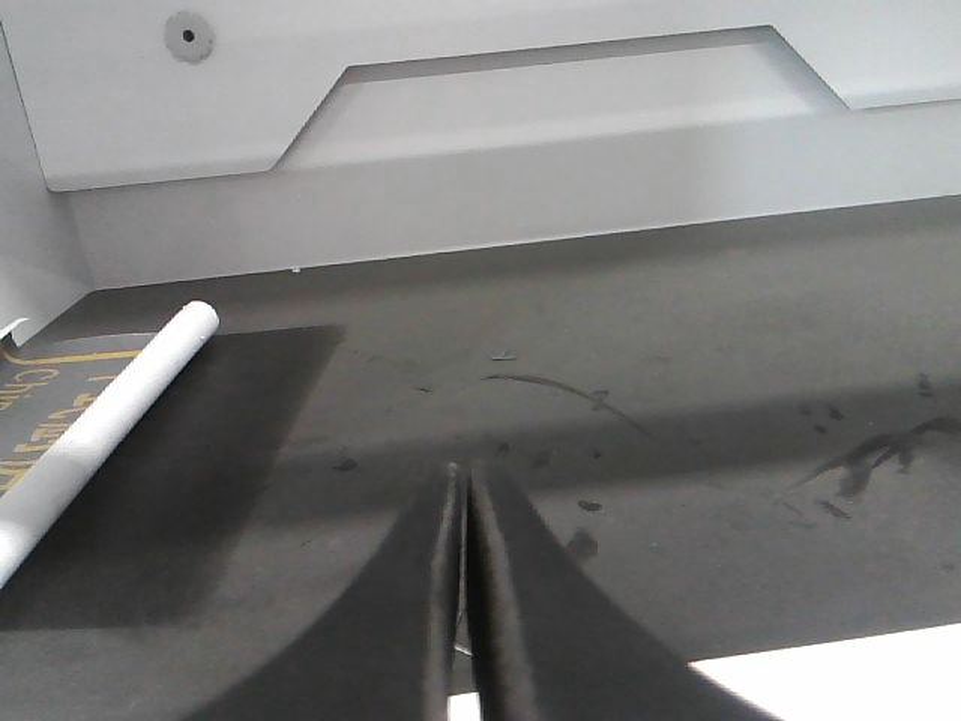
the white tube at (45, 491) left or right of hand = left
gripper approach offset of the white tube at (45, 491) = 272 millimeters
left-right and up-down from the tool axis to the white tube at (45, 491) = left 238 millimeters, down 177 millimeters
